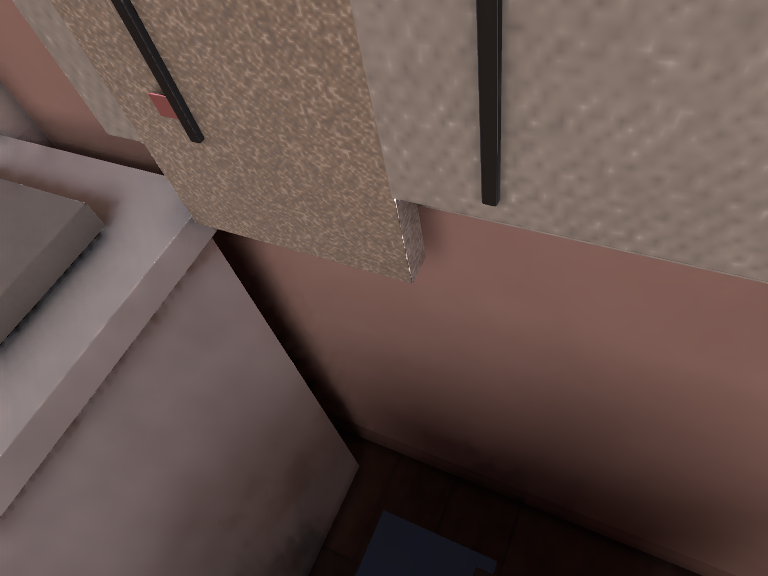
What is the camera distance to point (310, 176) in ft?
1.286

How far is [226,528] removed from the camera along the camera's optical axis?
2.564ft

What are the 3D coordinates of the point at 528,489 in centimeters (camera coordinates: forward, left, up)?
(104.8, -27.3, -38.1)

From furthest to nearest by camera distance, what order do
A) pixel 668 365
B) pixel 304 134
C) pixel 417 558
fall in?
pixel 417 558 > pixel 668 365 > pixel 304 134

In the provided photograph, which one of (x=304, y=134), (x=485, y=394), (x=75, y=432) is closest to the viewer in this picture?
(x=304, y=134)

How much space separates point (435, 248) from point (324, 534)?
0.839 metres

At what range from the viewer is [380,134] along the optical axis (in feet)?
1.074

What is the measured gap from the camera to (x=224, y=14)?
30.4 centimetres

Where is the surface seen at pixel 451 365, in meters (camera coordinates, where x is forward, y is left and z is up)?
(0.745, -0.091, -0.104)

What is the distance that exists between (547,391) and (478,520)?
0.569m

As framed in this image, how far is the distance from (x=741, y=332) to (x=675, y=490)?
1.339ft

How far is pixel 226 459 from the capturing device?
28.91 inches

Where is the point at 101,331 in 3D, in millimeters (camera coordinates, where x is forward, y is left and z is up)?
(468, 239, -37)

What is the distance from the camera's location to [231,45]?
0.321 metres

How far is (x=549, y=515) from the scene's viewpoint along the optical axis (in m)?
1.119

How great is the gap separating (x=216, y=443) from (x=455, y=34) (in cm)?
60.0

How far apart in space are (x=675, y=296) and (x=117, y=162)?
63.3cm

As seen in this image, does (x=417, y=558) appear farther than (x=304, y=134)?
Yes

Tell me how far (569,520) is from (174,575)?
2.477ft

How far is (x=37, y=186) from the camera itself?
594 millimetres

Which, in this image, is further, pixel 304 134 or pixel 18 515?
pixel 18 515

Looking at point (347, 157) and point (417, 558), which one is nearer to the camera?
point (347, 157)

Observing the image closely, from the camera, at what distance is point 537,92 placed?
260 millimetres
